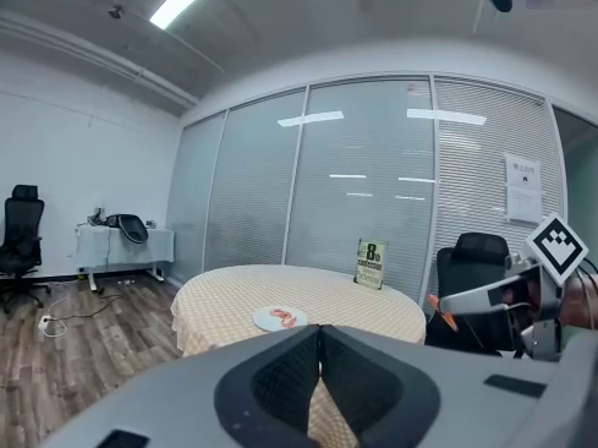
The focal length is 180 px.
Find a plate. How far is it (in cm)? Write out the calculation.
Position in the image: (280, 318)
Opposite edges: (253, 319), (307, 319)
Span in the image = 307 - 253 = 54 px
Actual span ~ 15.1 cm
Depth = focal length * actual span / span in the image = 180 * 15.1 / 54 = 50.3 cm
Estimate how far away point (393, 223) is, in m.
1.225
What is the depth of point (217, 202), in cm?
189.3
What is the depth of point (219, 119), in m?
1.982
